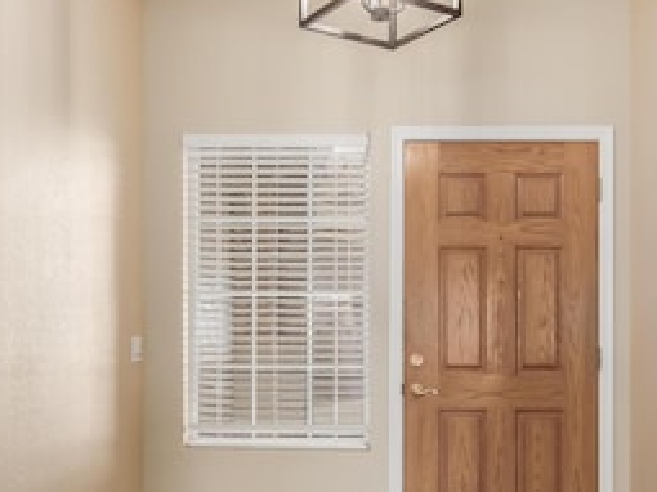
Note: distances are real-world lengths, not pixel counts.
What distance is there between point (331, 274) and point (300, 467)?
0.98m

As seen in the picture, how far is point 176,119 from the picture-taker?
4.34 meters

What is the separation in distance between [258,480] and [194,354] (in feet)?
2.32

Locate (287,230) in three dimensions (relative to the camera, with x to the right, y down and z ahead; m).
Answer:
(-0.20, -0.07, 4.24)

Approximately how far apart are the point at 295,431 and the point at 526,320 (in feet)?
4.19

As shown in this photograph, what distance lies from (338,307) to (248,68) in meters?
1.28

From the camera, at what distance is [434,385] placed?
411 centimetres

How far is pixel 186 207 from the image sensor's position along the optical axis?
4.30 metres

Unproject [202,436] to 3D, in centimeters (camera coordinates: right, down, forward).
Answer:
(-63, 96, 419)

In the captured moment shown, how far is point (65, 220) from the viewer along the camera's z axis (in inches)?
131

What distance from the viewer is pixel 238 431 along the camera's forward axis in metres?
4.17

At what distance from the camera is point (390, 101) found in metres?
4.24

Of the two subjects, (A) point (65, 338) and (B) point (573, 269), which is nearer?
(A) point (65, 338)

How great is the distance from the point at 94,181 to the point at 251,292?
97 cm

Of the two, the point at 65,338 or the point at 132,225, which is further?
the point at 132,225

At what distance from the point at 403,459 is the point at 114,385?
1.42 metres

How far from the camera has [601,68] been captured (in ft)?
13.7

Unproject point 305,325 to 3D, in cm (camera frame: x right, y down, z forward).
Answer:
(-11, 41, 419)

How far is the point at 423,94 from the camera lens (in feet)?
13.8

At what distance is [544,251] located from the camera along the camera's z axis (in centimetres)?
412

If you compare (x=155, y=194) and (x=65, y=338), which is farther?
(x=155, y=194)
